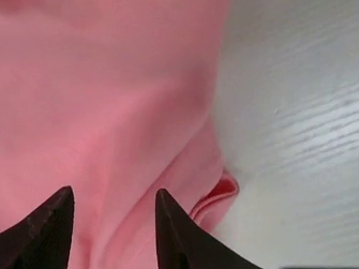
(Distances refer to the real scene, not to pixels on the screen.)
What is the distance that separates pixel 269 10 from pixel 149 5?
54mm

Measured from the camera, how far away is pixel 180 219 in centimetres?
11.4

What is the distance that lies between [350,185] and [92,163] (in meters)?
0.13

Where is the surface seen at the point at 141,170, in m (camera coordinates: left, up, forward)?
(0.019, -0.018, 0.209)

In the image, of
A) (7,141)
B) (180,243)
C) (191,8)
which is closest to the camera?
(180,243)

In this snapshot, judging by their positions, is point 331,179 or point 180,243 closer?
point 180,243

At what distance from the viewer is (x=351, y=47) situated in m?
0.20

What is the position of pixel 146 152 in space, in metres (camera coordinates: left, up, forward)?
(0.017, -0.009, 0.207)

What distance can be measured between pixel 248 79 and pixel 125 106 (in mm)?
59

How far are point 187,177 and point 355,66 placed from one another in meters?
0.09

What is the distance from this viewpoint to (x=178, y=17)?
0.19 meters

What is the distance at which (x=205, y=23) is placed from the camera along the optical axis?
0.19 meters

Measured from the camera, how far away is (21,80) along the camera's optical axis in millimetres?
200

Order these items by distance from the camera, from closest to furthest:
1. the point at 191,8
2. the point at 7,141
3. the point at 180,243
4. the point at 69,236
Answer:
the point at 180,243
the point at 69,236
the point at 191,8
the point at 7,141

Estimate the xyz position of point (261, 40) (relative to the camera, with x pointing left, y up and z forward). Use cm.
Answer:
(-3.7, 4.3, 19.9)

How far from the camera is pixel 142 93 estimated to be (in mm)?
198

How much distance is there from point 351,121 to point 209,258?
152mm

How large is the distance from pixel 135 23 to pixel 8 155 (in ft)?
0.32

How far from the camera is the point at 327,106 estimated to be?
21.1 cm

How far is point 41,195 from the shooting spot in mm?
222

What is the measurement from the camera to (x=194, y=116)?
8.07 inches

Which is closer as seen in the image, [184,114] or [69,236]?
[69,236]

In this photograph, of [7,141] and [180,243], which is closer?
[180,243]
